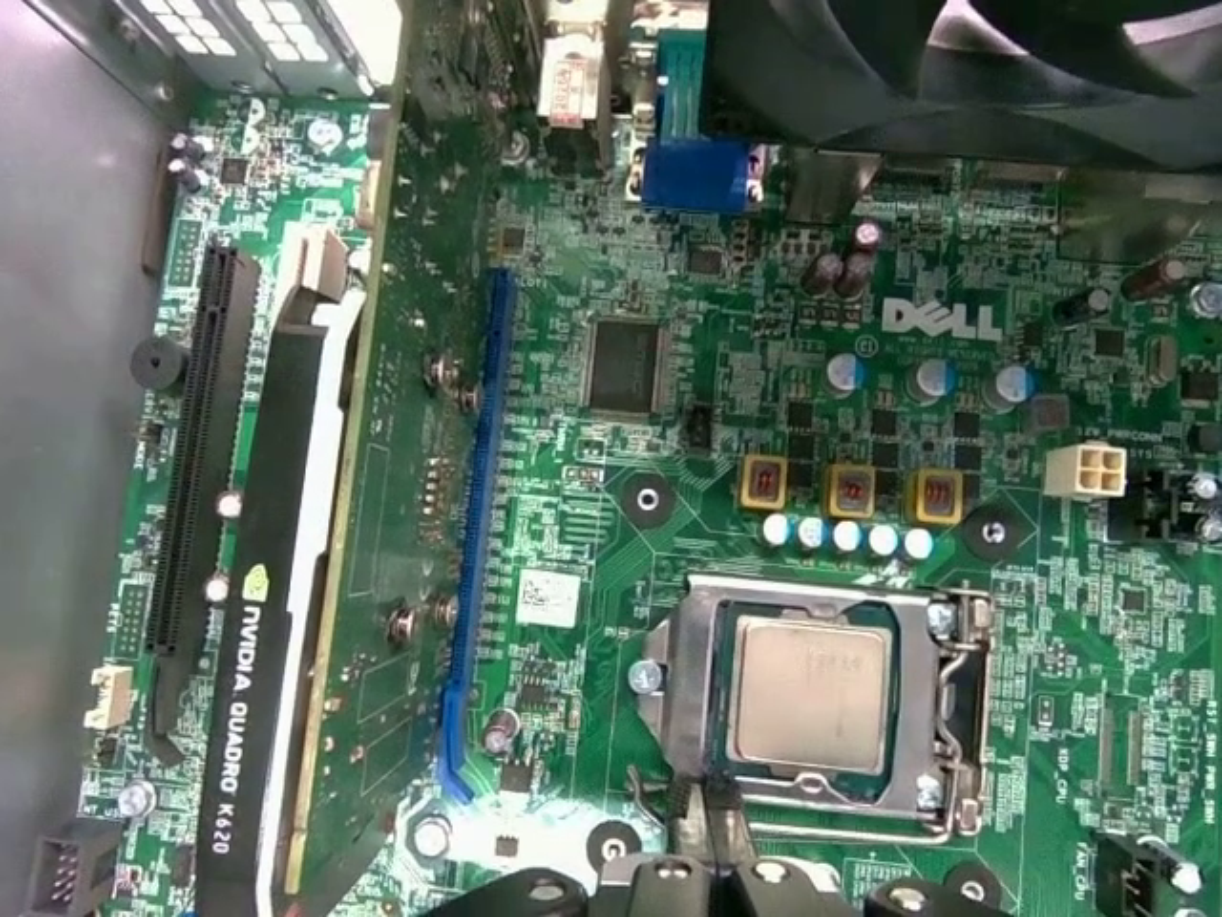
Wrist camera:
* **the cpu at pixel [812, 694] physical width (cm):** 3.2
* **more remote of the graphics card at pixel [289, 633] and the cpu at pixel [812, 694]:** cpu
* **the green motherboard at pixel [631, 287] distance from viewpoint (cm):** 16.9
